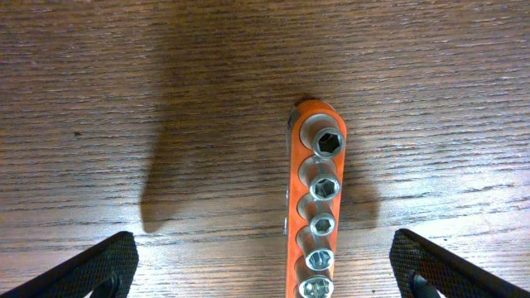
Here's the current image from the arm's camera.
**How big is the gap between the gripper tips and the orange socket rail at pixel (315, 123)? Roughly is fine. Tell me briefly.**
49 mm.

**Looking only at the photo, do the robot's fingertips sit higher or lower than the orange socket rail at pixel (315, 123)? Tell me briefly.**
In the photo, the robot's fingertips appear lower than the orange socket rail at pixel (315, 123).

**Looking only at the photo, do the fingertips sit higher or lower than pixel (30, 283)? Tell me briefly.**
In the photo, the fingertips appear higher than pixel (30, 283).

